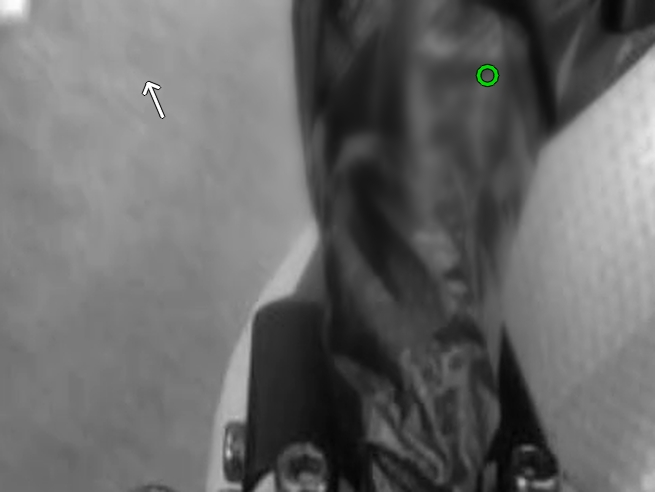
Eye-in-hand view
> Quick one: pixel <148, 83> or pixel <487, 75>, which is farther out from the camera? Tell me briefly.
In this photo, of pixel <487, 75> and pixel <148, 83>, the more distant one is pixel <148, 83>.
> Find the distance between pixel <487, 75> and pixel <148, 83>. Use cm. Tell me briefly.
Taking depth into account, pixel <487, 75> and pixel <148, 83> are 44.1 cm apart.
